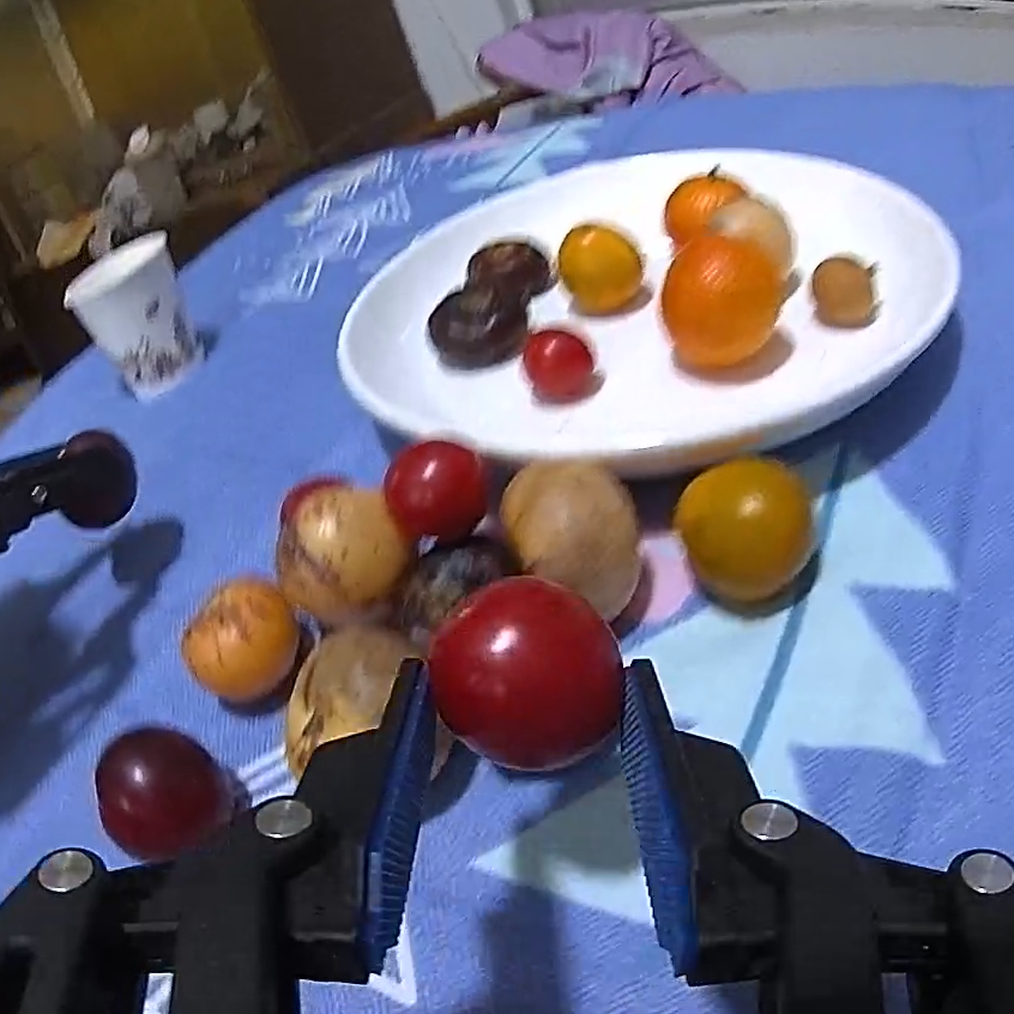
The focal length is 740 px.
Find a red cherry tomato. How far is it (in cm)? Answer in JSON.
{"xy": [527, 675], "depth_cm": 11.4}
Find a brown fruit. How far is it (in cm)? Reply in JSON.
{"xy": [568, 518], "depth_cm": 18.2}
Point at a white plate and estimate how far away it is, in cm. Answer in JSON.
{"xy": [821, 199], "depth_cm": 31.6}
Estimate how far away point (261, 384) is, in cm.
37.8
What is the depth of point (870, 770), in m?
0.148
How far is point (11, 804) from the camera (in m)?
0.202
